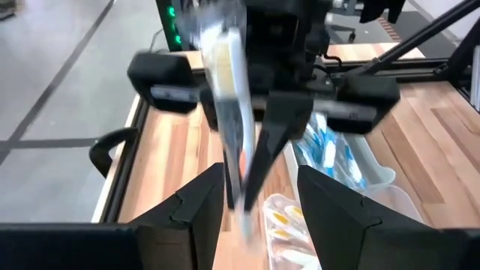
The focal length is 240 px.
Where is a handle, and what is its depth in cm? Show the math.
Pixel: (125, 134)
Endpoints: (95, 166), (125, 127)
Apparent size = √((125 − 95)² + (166 − 127)²) = 49 px
Actual size ≈ 9.0 cm
Depth = focal length × actual size / apparent size = 240 × 9.0 / 49 = 44.1 cm
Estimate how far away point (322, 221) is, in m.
0.082
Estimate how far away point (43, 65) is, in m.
2.258
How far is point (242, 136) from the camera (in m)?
0.137
